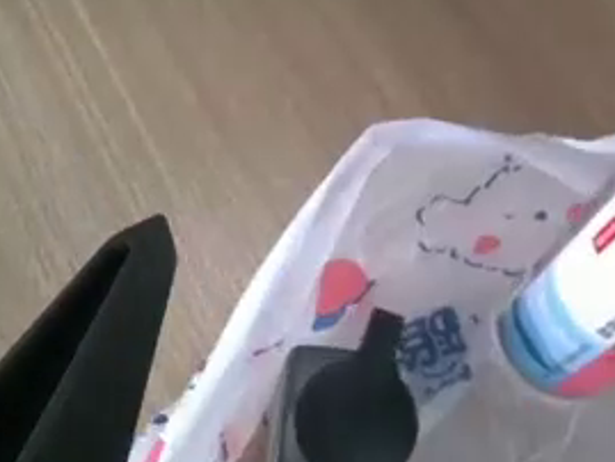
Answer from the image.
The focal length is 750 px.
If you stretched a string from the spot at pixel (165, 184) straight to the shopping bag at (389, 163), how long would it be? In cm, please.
approx. 15.3 centimetres

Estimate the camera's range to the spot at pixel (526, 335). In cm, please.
approx. 25.8 centimetres

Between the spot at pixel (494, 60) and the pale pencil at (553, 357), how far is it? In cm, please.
I can't answer that: there isn't a pale pencil in the photo.

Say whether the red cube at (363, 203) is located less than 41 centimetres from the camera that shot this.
This image doesn't seem to have a red cube in it.

